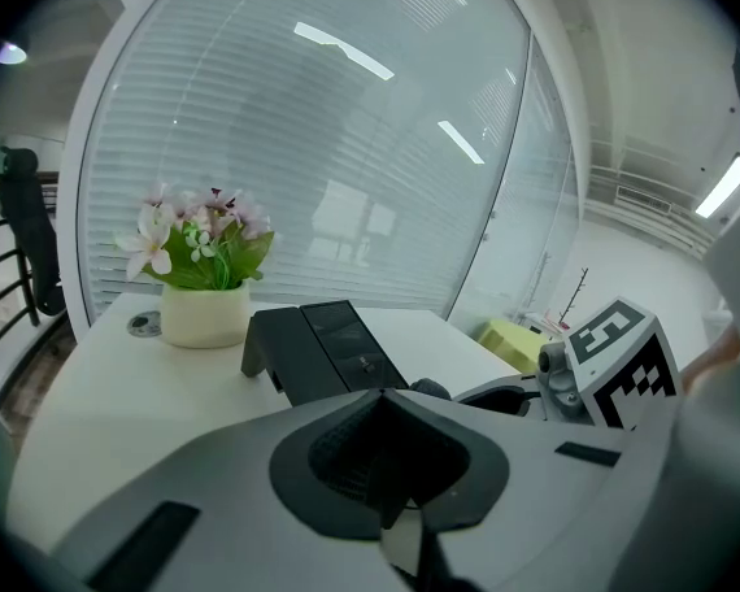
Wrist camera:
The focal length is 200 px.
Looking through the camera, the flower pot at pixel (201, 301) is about 19.2 cm away.
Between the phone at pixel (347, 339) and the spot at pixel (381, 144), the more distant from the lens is the spot at pixel (381, 144).
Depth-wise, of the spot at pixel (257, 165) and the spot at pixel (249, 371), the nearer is the spot at pixel (249, 371).
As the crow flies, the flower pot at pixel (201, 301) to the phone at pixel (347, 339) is 17.7 cm.
